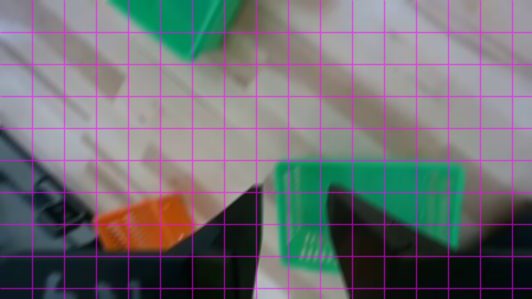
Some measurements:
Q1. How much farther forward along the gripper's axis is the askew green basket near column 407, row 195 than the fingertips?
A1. around 0.148m

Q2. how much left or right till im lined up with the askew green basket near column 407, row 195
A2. 0.134m to the right

